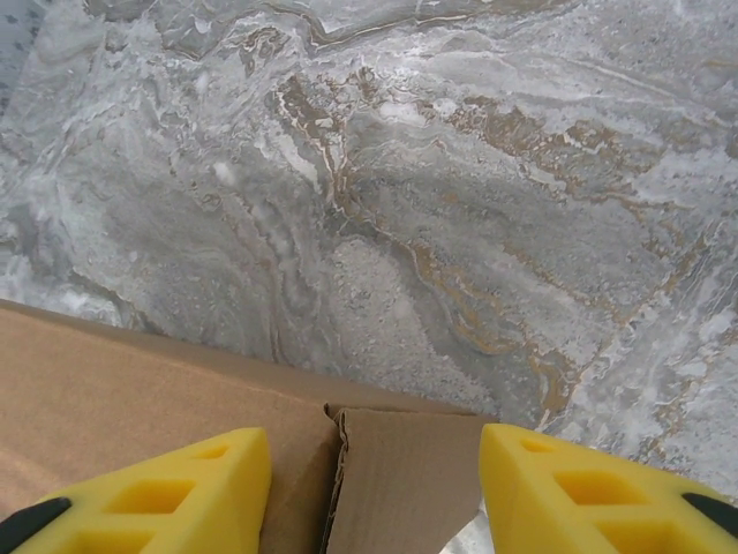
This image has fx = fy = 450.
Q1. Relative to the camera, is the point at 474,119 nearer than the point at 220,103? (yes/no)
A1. yes

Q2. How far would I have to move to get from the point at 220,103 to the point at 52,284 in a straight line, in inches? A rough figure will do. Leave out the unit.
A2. 10

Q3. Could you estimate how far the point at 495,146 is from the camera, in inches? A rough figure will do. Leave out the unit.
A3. 11

